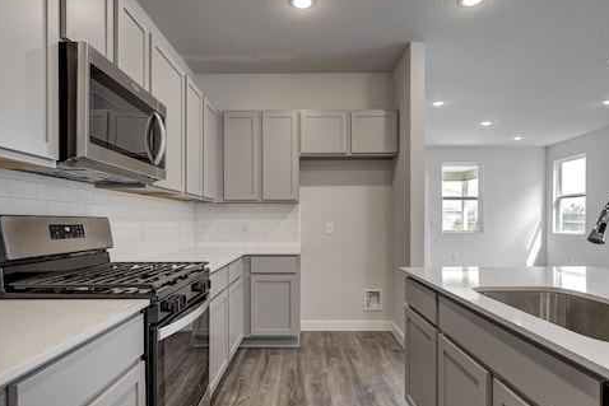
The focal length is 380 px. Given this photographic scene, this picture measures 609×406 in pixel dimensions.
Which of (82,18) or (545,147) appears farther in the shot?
(545,147)

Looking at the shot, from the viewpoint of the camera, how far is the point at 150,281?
1398mm

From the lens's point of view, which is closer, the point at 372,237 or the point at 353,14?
the point at 353,14

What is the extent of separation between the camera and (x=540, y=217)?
25.3 ft

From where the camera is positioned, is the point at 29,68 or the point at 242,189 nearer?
the point at 29,68

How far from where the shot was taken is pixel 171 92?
7.95 ft

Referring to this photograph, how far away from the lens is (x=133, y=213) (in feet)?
8.09

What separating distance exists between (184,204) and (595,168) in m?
6.74

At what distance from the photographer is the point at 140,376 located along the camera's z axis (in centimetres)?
122

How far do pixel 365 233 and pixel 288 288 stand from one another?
1079 mm

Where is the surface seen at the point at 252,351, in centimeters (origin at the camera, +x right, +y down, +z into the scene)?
(-46, 132, 326)

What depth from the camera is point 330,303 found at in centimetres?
390

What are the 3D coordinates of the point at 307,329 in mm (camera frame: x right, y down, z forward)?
(29, 1317, 3858)

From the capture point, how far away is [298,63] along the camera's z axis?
12.1 feet

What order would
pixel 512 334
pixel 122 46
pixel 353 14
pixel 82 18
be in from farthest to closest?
pixel 353 14 → pixel 122 46 → pixel 82 18 → pixel 512 334

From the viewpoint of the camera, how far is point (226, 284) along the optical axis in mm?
2594

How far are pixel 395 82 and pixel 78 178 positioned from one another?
3042 millimetres

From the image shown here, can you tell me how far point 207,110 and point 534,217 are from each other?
7.08m

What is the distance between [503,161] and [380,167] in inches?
197

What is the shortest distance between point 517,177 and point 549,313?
6973 millimetres

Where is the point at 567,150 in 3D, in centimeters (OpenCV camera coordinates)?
(484, -95, 716)

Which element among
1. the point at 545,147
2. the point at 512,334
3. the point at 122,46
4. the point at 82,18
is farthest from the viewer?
the point at 545,147

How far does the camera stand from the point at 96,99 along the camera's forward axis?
140 cm
